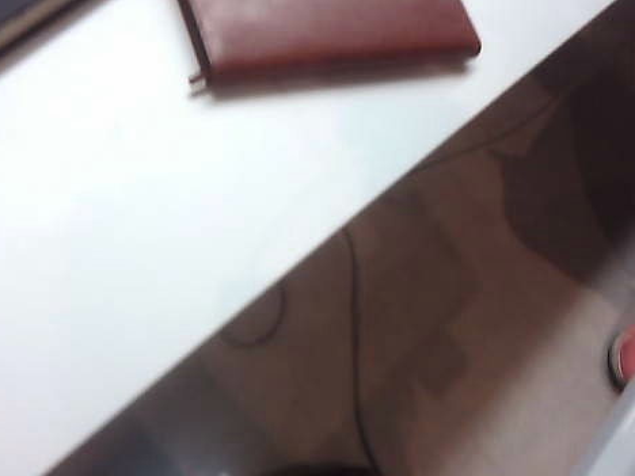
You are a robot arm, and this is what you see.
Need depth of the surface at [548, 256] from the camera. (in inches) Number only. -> 57.1
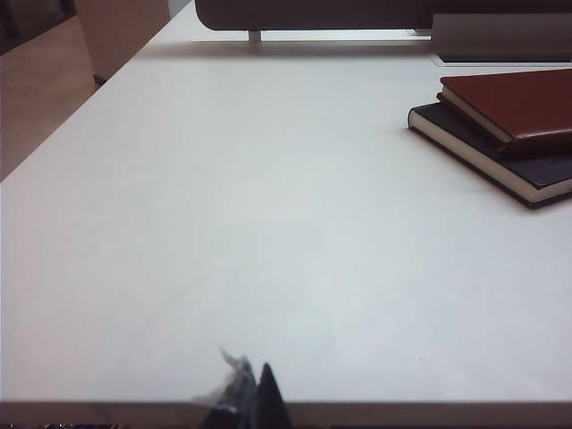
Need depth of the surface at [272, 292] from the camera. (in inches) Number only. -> 10.8
